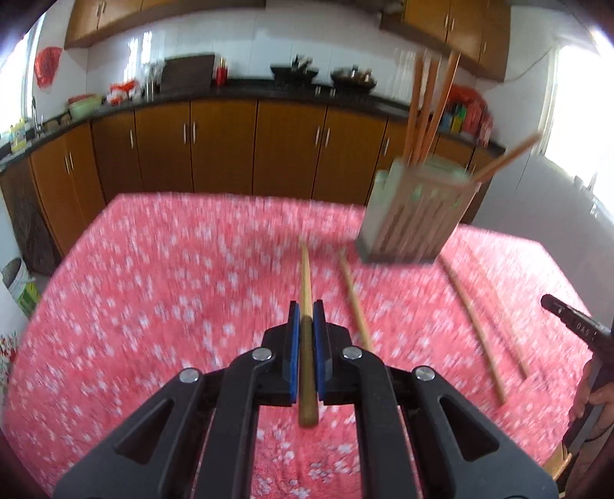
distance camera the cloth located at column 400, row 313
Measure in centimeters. about 24.8 cm
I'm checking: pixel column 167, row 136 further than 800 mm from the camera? yes
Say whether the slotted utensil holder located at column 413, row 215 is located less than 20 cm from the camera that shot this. no
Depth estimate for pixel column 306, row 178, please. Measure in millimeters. about 1398 mm
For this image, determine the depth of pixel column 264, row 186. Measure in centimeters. about 139.6 cm
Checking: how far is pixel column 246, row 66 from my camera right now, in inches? about 50.6 in
